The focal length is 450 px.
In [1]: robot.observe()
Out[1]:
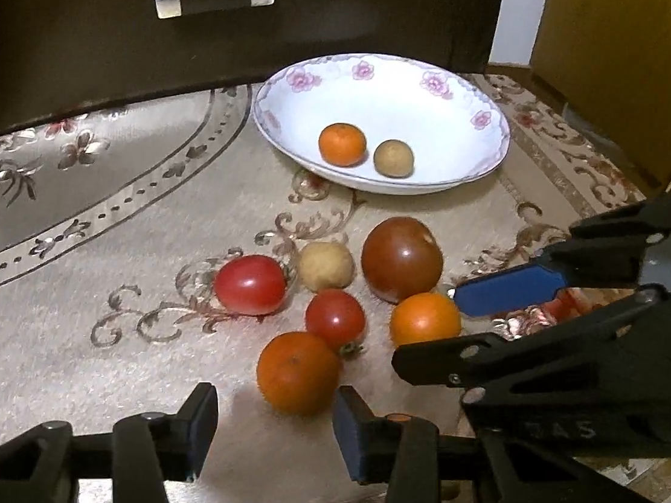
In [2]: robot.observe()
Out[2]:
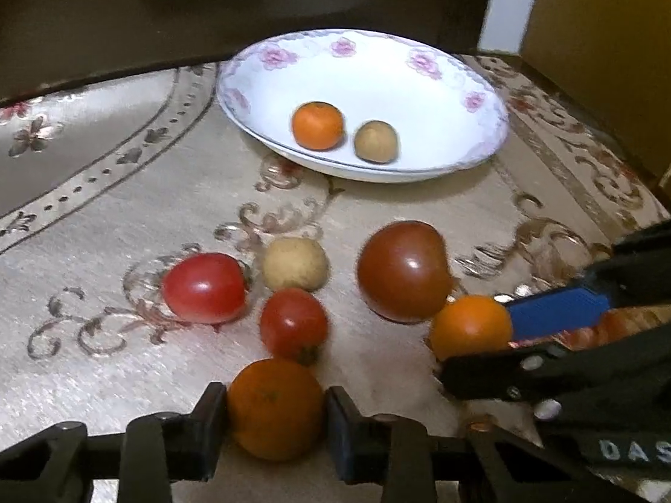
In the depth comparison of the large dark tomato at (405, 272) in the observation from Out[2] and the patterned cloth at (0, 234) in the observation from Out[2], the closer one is the large dark tomato.
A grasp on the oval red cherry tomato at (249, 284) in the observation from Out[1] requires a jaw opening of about 0.035 m.
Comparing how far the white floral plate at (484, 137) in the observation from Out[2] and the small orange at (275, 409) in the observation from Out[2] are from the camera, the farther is the white floral plate.
